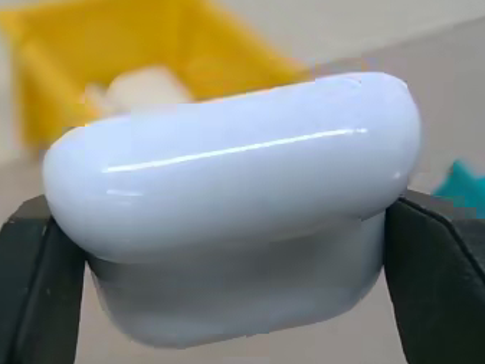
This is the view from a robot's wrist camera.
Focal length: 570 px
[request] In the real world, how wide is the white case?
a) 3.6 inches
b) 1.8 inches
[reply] b) 1.8 inches
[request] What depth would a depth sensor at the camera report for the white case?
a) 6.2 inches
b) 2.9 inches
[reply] b) 2.9 inches
